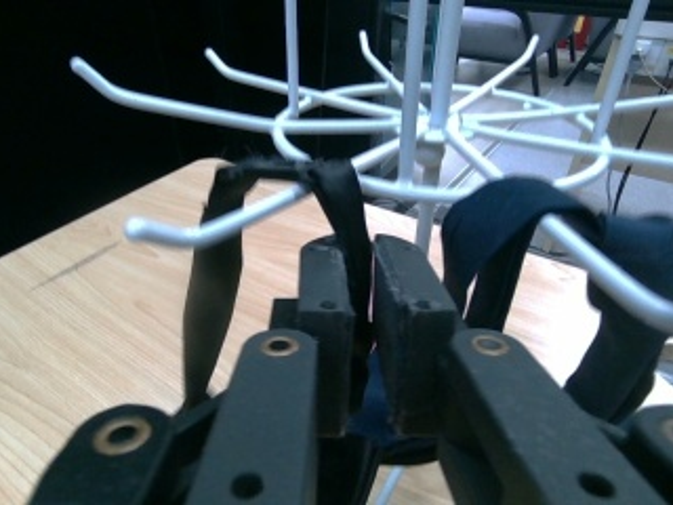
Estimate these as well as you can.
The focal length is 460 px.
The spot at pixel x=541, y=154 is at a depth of 2.139 metres.
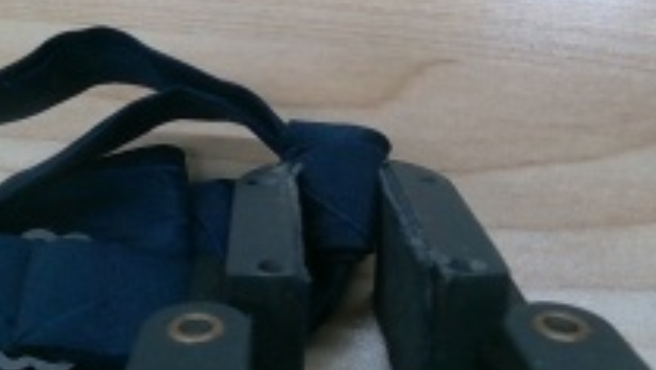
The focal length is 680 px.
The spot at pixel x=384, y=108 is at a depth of 0.130 metres.
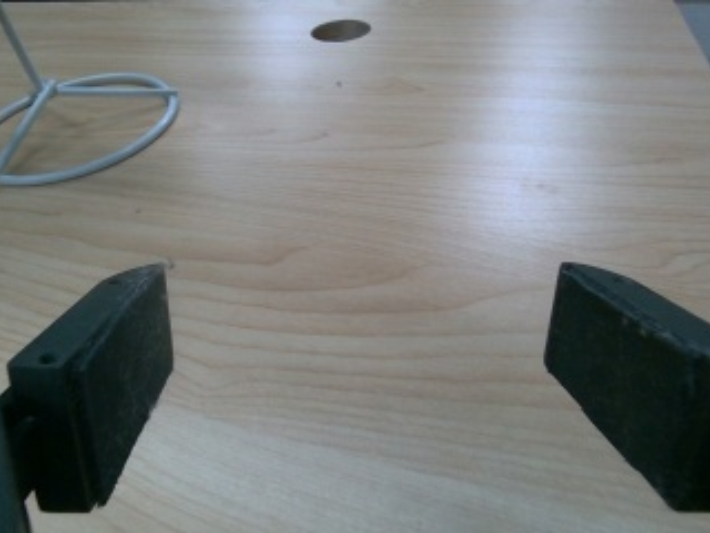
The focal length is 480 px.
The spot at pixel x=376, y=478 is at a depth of 0.144 metres.
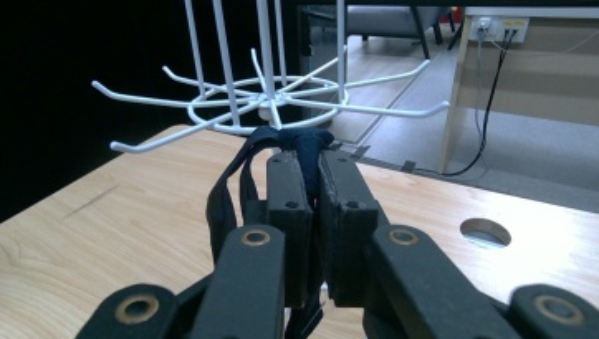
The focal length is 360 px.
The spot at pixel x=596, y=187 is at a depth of 1.483 metres.
